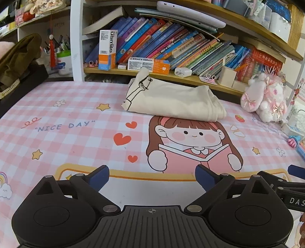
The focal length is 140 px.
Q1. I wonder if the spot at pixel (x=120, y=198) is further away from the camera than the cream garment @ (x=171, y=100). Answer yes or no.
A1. No.

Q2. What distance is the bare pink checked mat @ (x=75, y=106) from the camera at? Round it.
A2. 34 centimetres.

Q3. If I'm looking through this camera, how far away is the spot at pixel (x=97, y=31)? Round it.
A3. 42 centimetres.

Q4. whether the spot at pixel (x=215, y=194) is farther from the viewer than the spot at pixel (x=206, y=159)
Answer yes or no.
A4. No.

